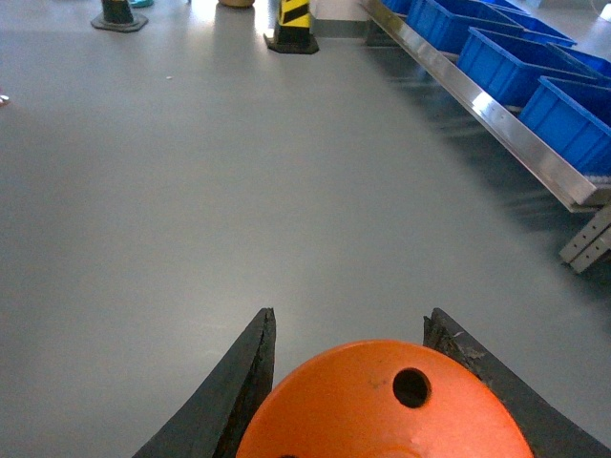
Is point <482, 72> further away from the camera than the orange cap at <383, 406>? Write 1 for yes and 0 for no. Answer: 1
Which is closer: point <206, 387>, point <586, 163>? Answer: Should be point <206, 387>.
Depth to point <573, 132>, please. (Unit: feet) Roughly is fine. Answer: Point <573, 132> sits about 4 ft away.
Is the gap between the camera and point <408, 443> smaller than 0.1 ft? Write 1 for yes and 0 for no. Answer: 0
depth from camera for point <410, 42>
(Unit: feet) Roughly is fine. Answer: It's roughly 7 ft from the lens.
